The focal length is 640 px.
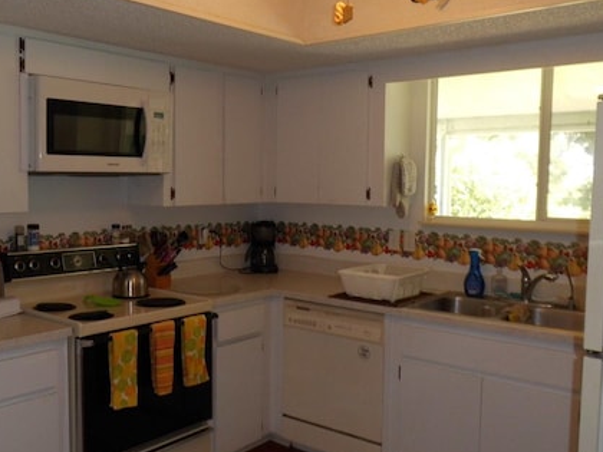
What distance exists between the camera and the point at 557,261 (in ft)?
10.6

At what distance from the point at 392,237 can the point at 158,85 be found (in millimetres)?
1574

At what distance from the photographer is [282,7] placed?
2877 millimetres

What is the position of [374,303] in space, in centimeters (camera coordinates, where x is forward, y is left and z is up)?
(316, -35, -37)

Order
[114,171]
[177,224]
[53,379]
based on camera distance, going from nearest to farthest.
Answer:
[53,379] → [114,171] → [177,224]

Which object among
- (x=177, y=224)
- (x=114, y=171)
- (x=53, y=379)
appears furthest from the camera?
(x=177, y=224)

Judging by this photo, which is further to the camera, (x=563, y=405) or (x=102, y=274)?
(x=102, y=274)

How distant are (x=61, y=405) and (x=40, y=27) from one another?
1.55m

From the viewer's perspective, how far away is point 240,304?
10.8 ft

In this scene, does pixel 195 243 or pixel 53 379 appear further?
pixel 195 243

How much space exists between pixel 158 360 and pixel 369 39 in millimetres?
1691

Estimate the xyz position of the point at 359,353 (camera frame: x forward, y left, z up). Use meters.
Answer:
(3.18, -0.28, -0.62)

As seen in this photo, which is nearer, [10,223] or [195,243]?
[10,223]

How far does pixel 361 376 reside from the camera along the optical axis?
3.19 meters

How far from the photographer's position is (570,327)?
2985mm

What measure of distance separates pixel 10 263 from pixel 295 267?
186cm

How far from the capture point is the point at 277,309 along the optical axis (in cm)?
347

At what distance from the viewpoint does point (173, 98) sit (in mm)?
3253

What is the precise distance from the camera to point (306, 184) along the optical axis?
12.3ft

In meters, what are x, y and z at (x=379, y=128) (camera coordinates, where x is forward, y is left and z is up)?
(3.46, -0.41, 0.52)

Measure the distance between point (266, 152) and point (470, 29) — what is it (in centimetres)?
153

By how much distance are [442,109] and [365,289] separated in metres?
1.17

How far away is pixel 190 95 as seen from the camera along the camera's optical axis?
337 centimetres
